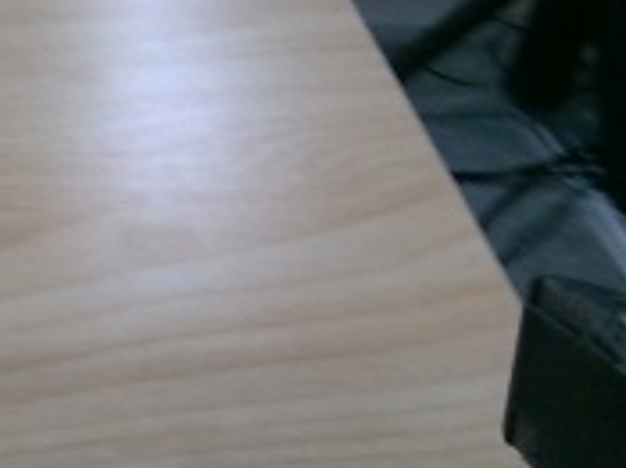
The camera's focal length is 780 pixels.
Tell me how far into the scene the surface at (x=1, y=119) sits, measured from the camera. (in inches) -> 8.3 inches
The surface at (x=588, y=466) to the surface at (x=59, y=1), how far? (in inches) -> 9.4 inches
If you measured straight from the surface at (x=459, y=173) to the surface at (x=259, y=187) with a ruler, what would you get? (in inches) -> 46.2 inches
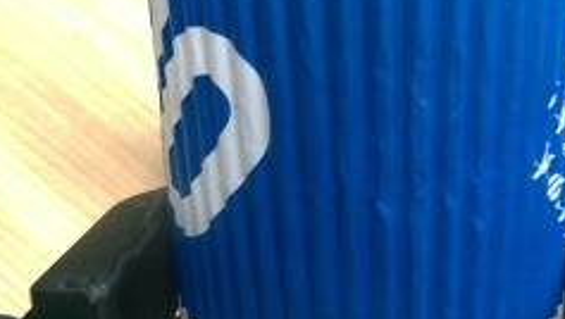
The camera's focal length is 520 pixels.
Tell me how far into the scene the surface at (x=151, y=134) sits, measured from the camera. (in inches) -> 11.4 inches
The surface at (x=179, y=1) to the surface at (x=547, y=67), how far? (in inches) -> 1.8 inches
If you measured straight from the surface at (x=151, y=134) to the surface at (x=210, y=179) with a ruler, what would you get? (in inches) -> 9.0 inches
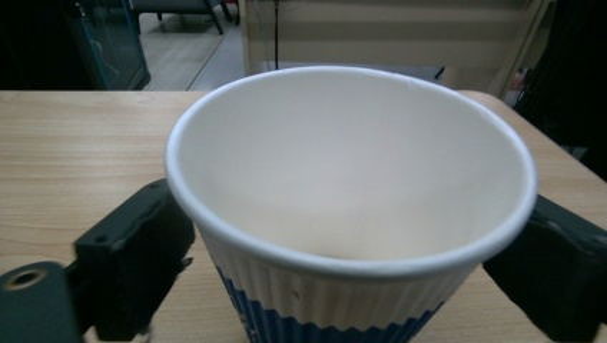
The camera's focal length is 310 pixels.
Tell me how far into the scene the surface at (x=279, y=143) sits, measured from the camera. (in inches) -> 3.8 inches
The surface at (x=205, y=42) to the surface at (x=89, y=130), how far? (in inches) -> 108.0 inches
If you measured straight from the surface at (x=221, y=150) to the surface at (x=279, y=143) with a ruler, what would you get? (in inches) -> 0.8 inches
